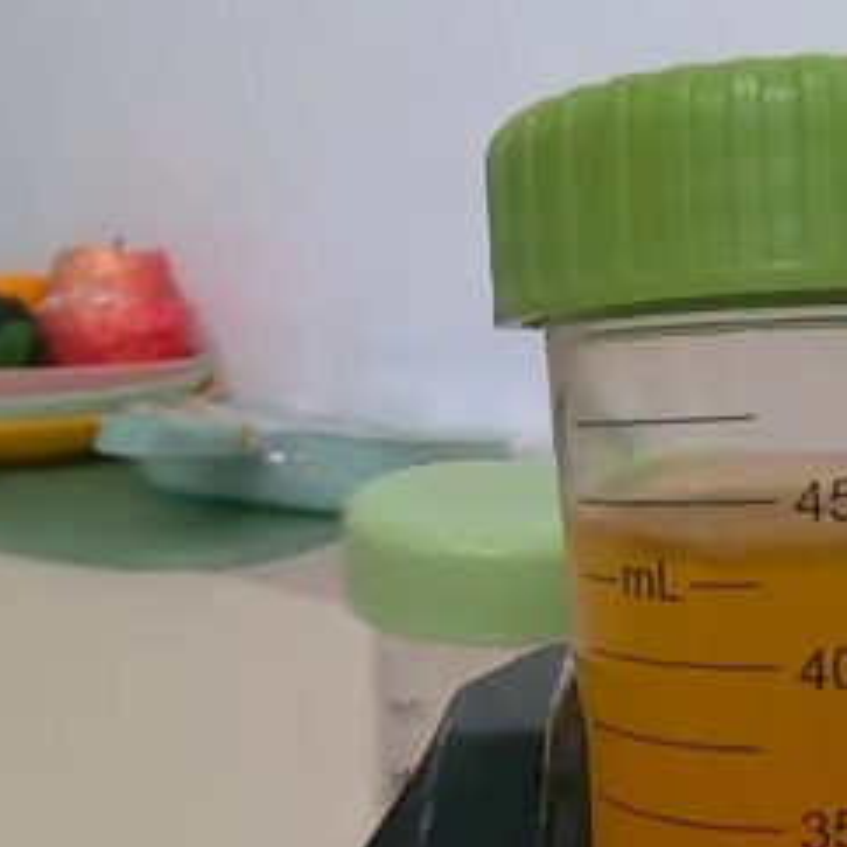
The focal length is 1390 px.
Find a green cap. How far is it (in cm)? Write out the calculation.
Position in the image: (754, 176)
Endpoints: (766, 62), (775, 296)
Apparent size = √((775 - 766)² + (296 - 62)²) = 234 px
Actual size ≈ 1.1 cm
Depth = focal length · actual size / apparent size = 1390 · 1.1 / 234 = 6.5 cm
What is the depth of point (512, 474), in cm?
16.5
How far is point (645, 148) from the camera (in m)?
0.070
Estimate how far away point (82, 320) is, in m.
0.666
